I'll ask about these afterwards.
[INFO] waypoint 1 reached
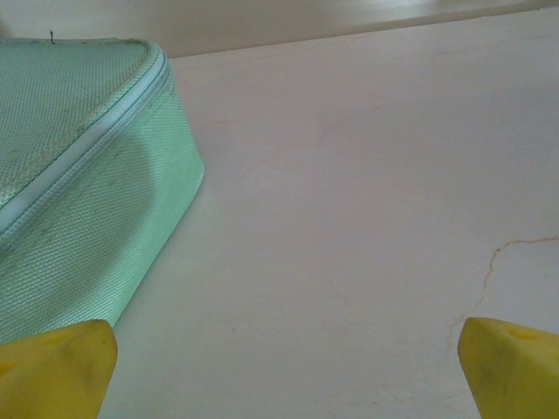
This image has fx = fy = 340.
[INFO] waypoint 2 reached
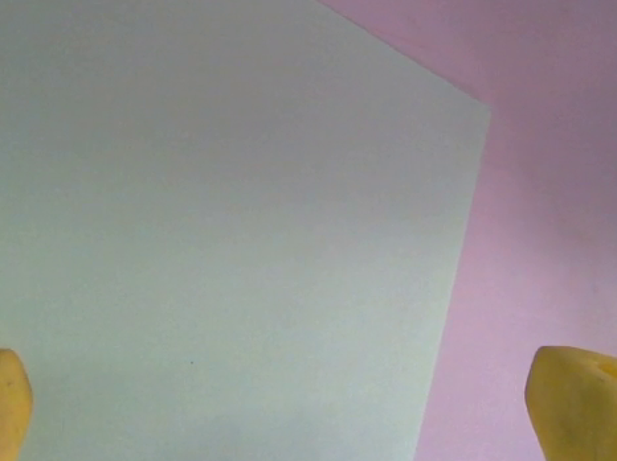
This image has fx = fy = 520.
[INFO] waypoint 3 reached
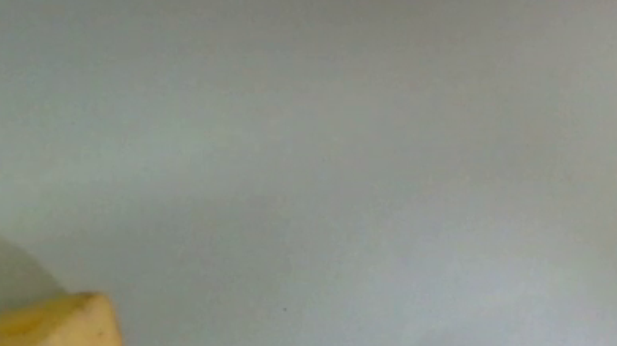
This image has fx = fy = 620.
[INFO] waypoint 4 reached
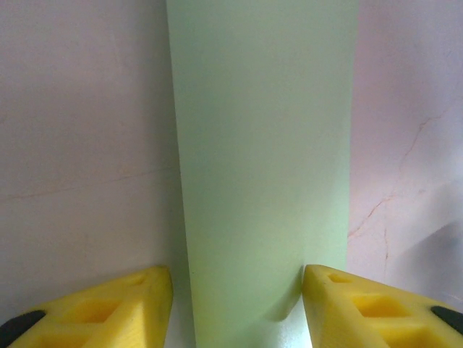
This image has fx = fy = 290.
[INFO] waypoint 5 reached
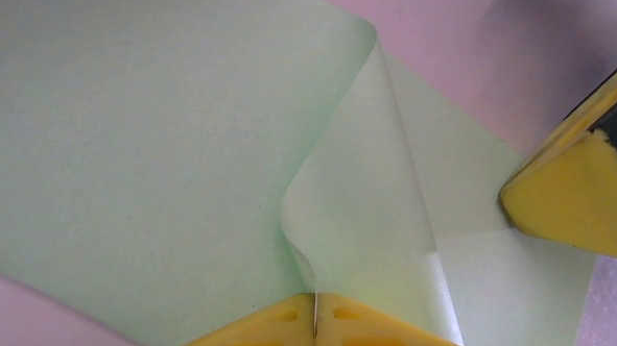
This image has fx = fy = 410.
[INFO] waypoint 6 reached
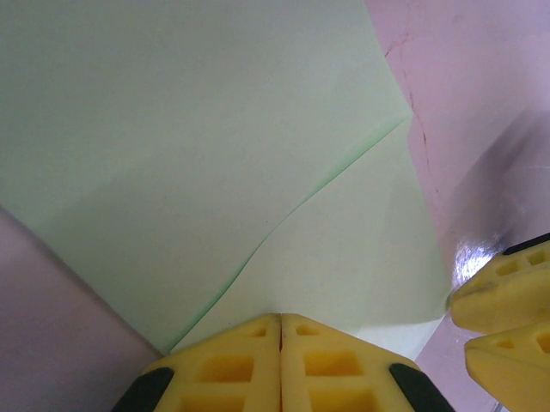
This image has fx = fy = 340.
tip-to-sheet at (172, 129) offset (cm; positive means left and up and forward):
(2.3, 5.6, 0.0)
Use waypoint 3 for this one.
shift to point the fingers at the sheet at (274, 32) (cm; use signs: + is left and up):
(1.7, 3.8)
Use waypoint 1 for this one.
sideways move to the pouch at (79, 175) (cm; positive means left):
8.0
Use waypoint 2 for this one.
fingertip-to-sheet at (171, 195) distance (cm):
4.0
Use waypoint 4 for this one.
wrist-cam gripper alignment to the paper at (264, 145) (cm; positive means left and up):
(-1.0, 3.7)
